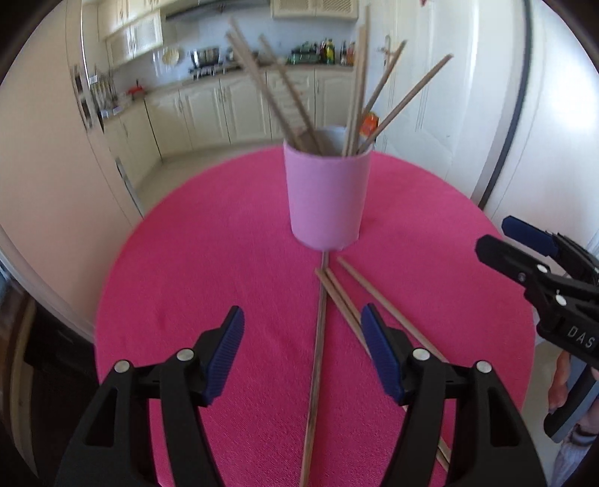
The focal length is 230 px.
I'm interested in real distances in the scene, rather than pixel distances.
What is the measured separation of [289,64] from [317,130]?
1.977 metres

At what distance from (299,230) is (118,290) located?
229 millimetres

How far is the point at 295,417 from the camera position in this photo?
0.138 m

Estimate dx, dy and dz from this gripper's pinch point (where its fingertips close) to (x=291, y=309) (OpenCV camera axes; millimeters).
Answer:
(-8, 17, 70)

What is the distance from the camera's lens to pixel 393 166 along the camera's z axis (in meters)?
0.368

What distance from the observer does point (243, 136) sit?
1.938 m

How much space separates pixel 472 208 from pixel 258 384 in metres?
0.383

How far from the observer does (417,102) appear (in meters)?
0.596

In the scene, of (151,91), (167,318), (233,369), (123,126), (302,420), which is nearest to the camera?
(302,420)

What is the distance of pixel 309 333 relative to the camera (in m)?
0.185

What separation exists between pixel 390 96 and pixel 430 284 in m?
0.977

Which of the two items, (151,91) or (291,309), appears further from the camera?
(151,91)

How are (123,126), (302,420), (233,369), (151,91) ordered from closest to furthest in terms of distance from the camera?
(302,420) → (233,369) → (123,126) → (151,91)

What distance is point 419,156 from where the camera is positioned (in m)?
0.661

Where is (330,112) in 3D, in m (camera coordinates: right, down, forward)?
(0.261, -1.220, 1.767)

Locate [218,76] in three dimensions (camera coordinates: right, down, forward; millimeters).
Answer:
(-706, -1487, 1453)

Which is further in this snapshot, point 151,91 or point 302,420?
point 151,91

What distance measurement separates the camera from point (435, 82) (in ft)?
1.484

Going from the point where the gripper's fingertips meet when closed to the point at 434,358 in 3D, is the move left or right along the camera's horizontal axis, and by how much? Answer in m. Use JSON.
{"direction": "right", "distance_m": 0.049}

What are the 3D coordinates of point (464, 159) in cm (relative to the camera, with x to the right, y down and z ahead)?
(39.2, -22.0, 41.9)

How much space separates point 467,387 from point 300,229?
0.195 metres

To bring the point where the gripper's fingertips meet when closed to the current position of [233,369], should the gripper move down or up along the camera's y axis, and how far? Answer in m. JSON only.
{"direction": "down", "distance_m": 0.061}

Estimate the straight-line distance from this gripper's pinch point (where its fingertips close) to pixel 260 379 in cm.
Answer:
7.9

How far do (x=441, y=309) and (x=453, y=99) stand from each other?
0.559 m

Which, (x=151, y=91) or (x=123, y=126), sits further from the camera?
(x=151, y=91)

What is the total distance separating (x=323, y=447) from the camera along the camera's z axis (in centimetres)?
12.1

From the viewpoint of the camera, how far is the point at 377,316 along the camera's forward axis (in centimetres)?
10.0
